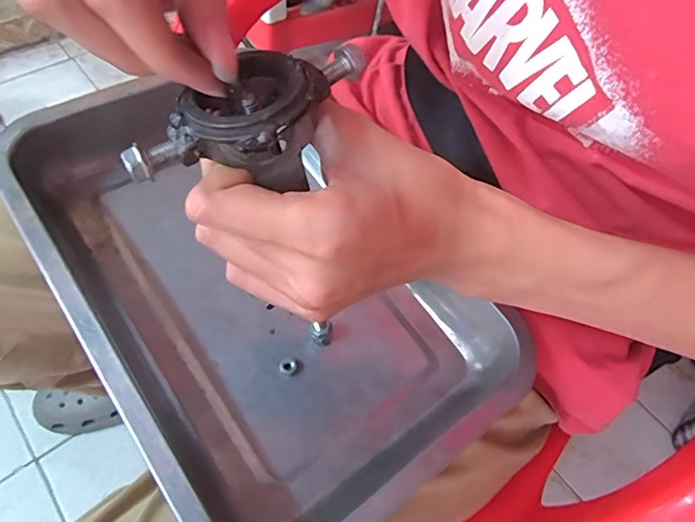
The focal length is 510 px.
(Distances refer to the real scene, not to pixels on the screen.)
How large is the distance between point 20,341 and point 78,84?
1051mm

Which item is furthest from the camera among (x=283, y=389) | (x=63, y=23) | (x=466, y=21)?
(x=283, y=389)

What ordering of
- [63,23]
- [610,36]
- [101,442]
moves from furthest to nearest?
[101,442] > [610,36] > [63,23]

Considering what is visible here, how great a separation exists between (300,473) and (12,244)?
0.235 m

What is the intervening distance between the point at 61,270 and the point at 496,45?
25.7cm

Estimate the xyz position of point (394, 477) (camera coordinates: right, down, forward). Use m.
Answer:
(0.023, 0.106, 0.248)

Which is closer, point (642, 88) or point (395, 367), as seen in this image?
point (642, 88)

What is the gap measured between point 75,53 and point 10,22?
5.41 inches

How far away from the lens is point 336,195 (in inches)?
6.89

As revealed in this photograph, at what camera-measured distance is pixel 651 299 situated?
213 millimetres

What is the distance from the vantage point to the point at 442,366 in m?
0.328

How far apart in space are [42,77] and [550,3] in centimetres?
129.9

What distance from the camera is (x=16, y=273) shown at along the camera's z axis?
1.083 feet

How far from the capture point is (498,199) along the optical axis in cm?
21.6

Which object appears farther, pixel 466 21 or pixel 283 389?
pixel 283 389

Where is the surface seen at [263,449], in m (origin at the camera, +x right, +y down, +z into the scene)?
(-0.047, 0.104, 0.282)

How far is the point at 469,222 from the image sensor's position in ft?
0.696

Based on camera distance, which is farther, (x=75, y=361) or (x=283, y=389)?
(x=75, y=361)

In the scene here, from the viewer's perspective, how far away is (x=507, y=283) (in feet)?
0.745

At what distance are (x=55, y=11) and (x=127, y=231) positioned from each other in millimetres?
208

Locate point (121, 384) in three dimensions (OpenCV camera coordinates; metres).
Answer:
(-0.110, 0.060, 0.247)

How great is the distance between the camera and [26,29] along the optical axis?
1173 millimetres

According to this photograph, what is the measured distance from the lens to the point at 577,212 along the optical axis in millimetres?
290
